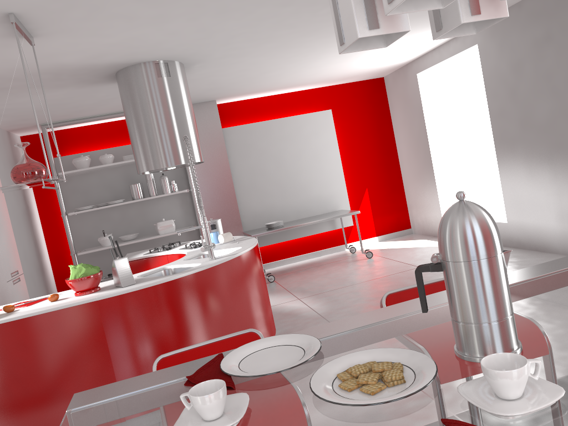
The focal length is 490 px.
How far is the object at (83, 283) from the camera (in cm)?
317.2
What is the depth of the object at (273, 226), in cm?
683.1
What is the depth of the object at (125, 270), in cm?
316.1
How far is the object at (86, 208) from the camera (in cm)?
627.3
